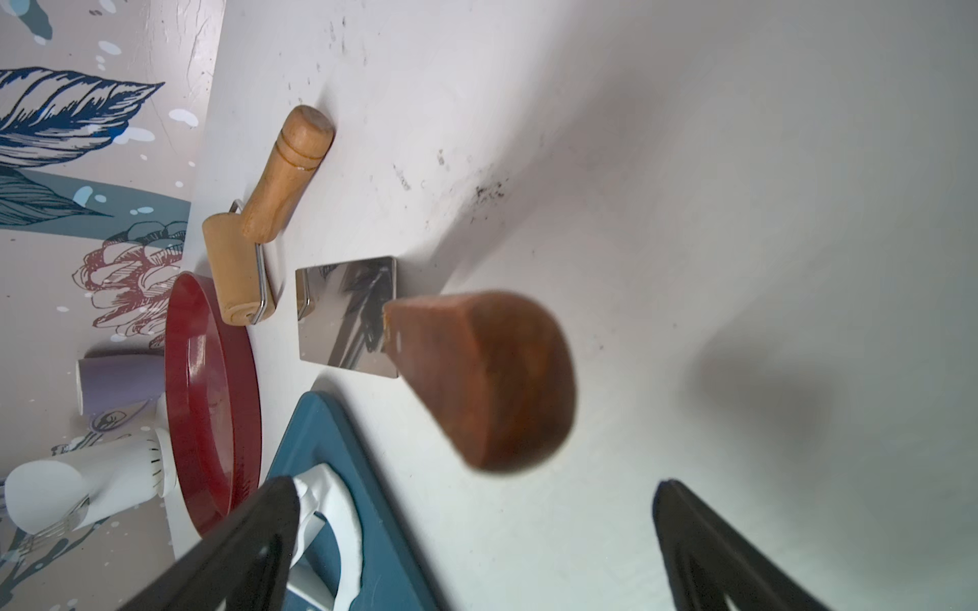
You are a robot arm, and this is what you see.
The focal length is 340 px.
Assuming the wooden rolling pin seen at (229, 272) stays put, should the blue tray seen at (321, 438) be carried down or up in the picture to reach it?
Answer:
up
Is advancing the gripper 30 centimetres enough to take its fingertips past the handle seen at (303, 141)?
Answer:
Yes
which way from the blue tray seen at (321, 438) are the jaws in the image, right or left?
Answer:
right
